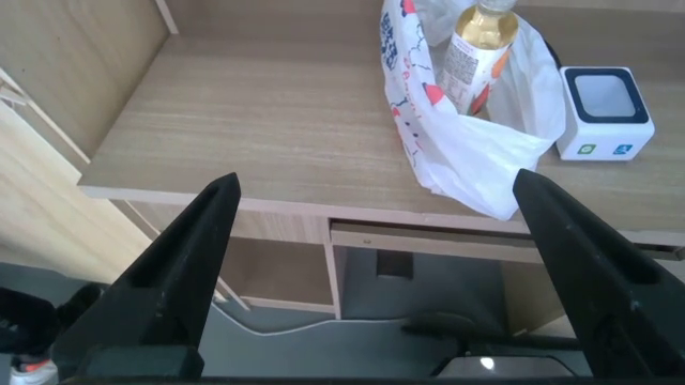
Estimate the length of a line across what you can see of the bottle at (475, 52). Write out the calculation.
True size: about 6.9 cm
Endpoints: (449, 43), (506, 63)
Size in pixels = sqrt((506 - 449)^2 + (63 - 43)^2) = 60 px
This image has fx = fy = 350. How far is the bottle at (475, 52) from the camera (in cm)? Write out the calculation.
Depth = focal length * true size / size in pixels = 350 * 6.9 / 60 = 40.2 cm
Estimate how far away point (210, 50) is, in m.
0.569
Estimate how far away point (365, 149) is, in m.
0.455
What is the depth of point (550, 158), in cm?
45.7
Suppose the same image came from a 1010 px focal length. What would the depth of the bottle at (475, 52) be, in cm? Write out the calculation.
Depth = focal length * true size / size in pixels = 1010 * 6.9 / 60 = 116.2 cm
